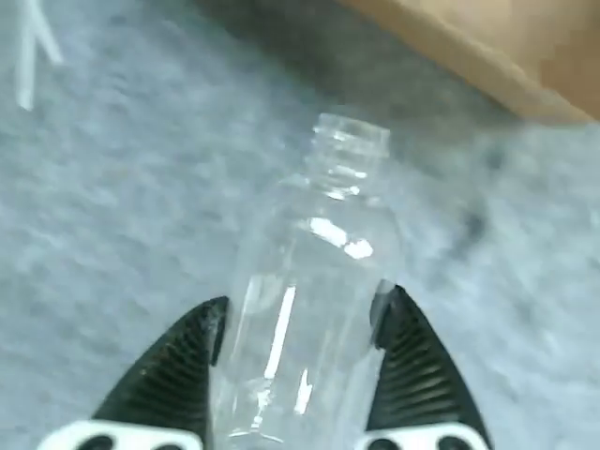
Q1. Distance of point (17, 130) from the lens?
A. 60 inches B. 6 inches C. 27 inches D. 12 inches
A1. B.

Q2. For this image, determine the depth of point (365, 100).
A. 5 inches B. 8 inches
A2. A.

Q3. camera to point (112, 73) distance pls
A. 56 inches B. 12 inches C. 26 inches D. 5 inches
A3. D.

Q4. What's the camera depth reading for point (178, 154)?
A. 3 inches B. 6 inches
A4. B.

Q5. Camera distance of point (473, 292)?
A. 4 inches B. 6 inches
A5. B.

